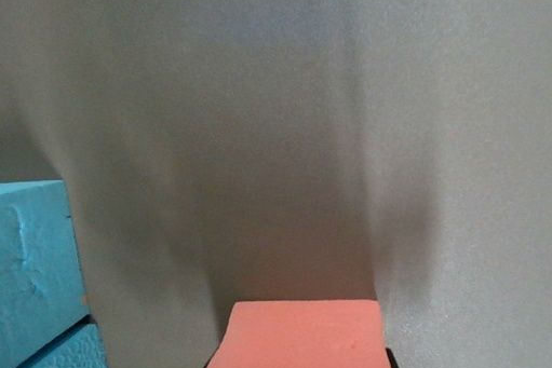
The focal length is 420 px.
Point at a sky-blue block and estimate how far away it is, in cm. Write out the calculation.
Location: (34, 299)
Edges: (35, 182), (35, 352)
Span in the image = 352 - 182 = 170 px
Actual span: about 6.1 cm
Distance from the camera = focal length * actual span / span in the image = 420 * 6.1 / 170 = 15.1 cm
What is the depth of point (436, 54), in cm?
15.2
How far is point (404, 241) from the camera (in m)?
0.168
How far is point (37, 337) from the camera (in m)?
0.150
